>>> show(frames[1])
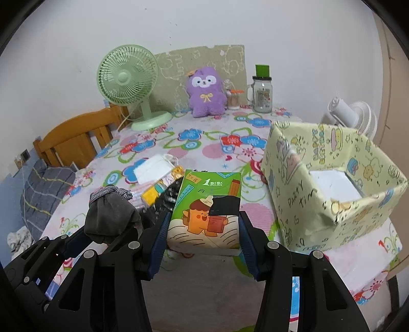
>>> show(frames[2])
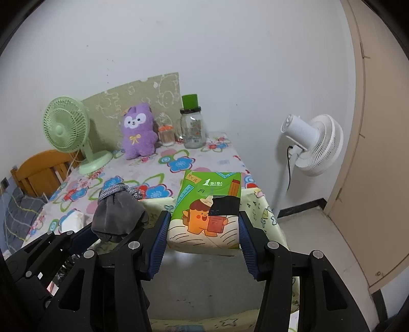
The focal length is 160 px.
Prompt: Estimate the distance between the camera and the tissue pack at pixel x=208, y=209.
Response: 11.3 cm

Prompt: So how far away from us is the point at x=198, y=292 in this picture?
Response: 16.5 cm

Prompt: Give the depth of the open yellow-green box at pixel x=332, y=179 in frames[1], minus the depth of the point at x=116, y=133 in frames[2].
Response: -40.8 cm

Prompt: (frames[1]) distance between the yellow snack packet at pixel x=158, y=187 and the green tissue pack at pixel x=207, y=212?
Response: 11.1 cm

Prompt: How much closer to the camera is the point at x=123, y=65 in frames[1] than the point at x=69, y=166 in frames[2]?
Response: 30.0 cm

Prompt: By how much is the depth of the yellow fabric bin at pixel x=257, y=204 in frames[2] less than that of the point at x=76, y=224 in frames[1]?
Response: 3.4 cm

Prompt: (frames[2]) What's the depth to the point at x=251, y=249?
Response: 7.6 cm

